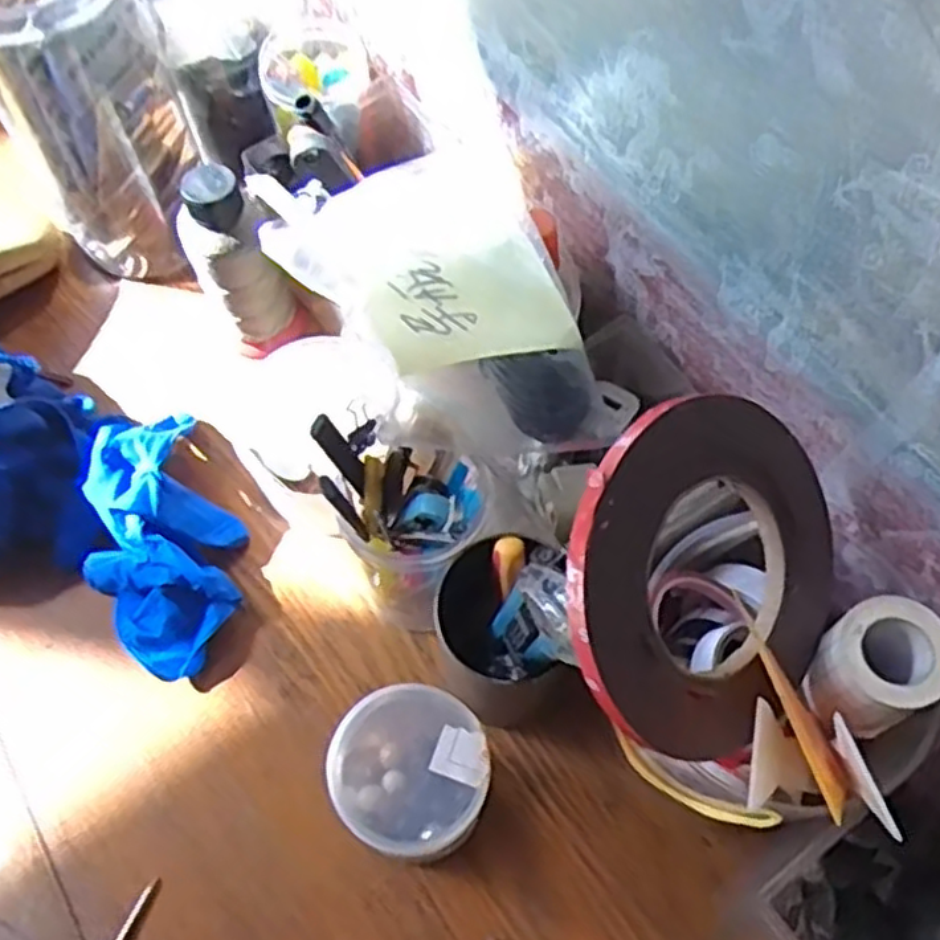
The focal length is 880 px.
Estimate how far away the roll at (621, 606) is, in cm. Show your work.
Endpoints: (700, 394), (700, 761)
True span ≈ 14.1 cm
Span in pixels = 761 − 394 = 367 px
Depth = focal length × true span ÷ span in pixels = 880 × 14.1 ÷ 367 = 33.8 cm
